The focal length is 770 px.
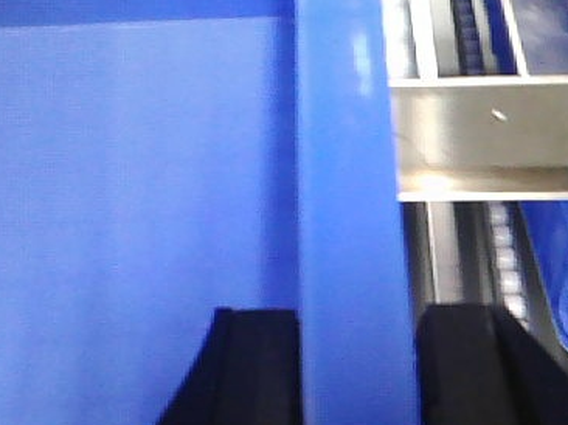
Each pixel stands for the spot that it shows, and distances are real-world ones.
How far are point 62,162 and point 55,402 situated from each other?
0.290 ft

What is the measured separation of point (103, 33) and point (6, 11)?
0.04m

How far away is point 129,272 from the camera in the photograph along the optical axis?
28.5cm

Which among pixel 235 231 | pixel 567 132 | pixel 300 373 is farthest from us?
pixel 567 132

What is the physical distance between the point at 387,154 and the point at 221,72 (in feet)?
0.67

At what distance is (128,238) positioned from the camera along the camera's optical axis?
0.29 meters

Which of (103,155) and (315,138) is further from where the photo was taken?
(103,155)

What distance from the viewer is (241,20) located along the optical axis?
0.894 ft

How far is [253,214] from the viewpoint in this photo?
28.5 cm

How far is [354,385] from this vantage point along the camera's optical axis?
0.315ft

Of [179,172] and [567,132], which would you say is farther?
[567,132]

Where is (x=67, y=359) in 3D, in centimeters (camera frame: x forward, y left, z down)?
(27.7, 7.3, 5.0)

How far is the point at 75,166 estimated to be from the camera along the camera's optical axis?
0.30 m

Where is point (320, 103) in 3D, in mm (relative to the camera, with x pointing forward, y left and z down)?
(102, -5, -15)

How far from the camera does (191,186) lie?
0.29 metres

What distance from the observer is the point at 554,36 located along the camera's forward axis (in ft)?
1.41

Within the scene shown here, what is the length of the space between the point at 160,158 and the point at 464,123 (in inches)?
7.40

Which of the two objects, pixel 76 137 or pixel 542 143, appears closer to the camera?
pixel 76 137

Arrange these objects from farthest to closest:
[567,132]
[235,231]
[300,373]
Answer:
[567,132] → [235,231] → [300,373]

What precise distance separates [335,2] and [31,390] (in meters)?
0.21

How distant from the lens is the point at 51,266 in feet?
0.95

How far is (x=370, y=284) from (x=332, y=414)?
0.02 m

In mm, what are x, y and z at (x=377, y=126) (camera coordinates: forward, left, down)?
(101, -13, -11)
